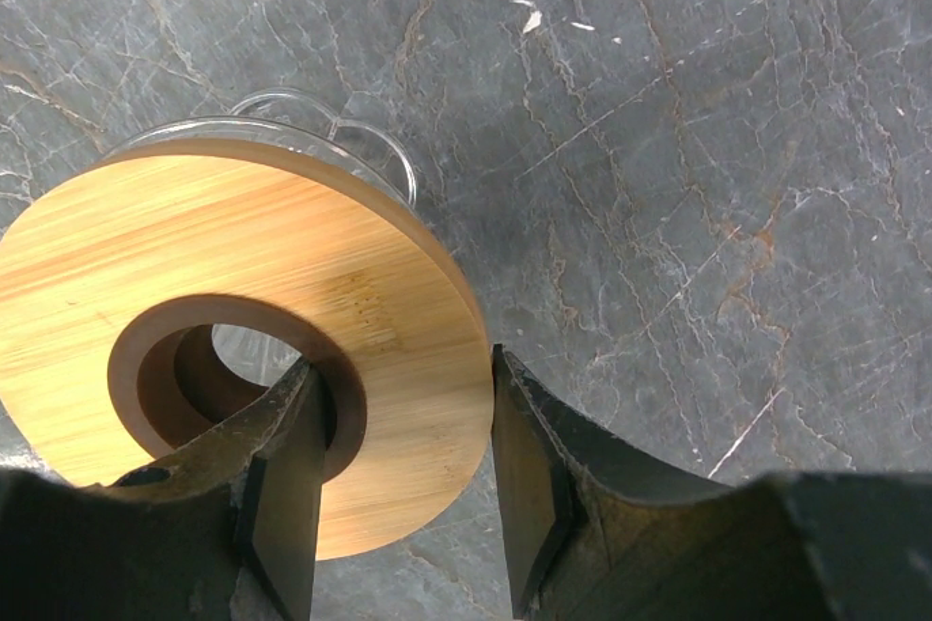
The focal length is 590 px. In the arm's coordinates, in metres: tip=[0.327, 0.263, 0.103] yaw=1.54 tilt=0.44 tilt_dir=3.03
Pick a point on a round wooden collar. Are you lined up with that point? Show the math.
Round wooden collar: pixel (207, 233)
Spot straight below the gripper: (412, 362)
Gap right in the image ≈ -0.040 m
Gap up in the image ≈ 0.041 m
Image right, in the arm's axes = (cos(yaw), sin(yaw)) = (cos(1.54), sin(1.54)) = (0.031, 1.000)
Image up, in the arm's axes = (-sin(yaw), cos(yaw)) = (-1.000, 0.031)
Move = gap right · image right + gap up · image up = -0.040 · (0.031, 1.000) + 0.041 · (-1.000, 0.031) = (-0.042, -0.039) m
New position = tip + move = (0.327, 0.263) + (-0.042, -0.039) = (0.285, 0.224) m
Distance to move = √((-0.042)² + (-0.039)²) = 0.057 m
Lined up (within 0.02 m)? 0.057 ≥ 0.02, so no
